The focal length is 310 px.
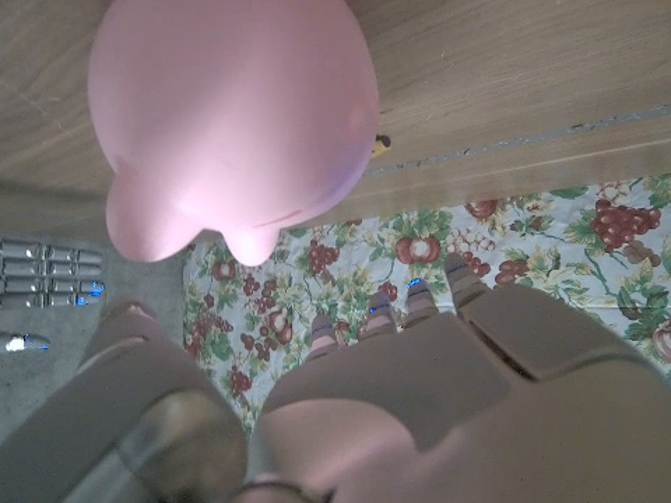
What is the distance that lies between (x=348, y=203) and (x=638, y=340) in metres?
0.516

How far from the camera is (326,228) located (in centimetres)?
77.2

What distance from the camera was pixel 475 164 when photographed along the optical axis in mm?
410

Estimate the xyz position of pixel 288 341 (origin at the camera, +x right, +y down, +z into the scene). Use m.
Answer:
(-0.117, 0.213, 0.807)

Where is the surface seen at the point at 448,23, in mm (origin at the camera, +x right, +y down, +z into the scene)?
(70, -129, 191)

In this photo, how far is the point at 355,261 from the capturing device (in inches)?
28.51

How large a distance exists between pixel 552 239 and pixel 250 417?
2.696 feet

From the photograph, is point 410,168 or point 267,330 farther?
point 267,330

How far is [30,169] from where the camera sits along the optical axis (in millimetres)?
404

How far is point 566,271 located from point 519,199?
14.5cm

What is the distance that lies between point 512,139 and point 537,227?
27.8 cm

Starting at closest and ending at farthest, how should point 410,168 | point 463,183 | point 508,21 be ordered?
1. point 508,21
2. point 410,168
3. point 463,183

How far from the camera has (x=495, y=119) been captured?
299 millimetres

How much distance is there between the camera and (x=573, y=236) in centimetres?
52.0

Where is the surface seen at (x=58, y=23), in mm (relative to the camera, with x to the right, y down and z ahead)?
(-159, -121, 195)

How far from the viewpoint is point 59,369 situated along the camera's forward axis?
31.67 inches

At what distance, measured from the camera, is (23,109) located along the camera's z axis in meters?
0.281

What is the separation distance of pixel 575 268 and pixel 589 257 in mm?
27

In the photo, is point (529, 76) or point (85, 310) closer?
point (529, 76)

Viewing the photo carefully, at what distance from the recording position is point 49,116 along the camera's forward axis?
290mm

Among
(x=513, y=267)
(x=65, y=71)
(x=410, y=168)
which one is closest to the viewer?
(x=65, y=71)

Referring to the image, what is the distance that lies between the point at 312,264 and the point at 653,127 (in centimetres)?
63.3

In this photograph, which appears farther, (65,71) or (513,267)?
(513,267)
